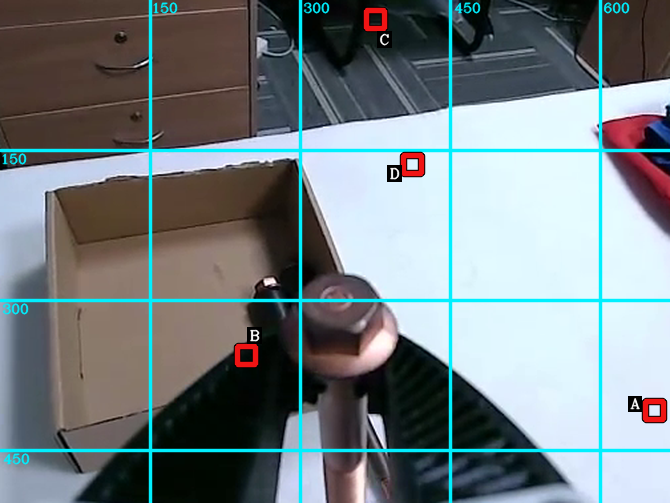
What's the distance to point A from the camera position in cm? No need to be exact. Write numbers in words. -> Thirty-six centimetres.
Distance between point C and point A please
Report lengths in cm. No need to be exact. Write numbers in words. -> One hundred ninety-four centimetres.
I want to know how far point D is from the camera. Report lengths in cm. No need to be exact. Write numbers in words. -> Forty-nine centimetres.
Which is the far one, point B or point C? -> Point C.
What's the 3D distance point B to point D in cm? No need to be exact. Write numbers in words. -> Thirty-nine centimetres.
